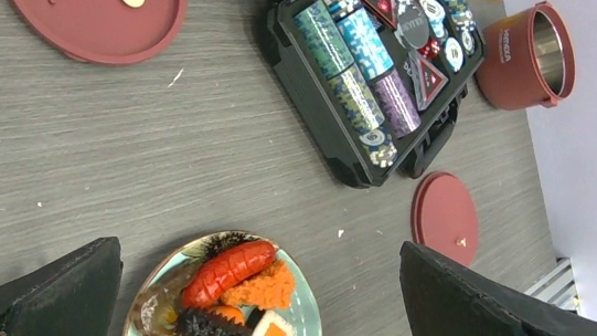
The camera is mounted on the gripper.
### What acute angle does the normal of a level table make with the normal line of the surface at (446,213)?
approximately 1°

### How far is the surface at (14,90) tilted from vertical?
approximately 90°

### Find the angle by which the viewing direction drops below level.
approximately 48°

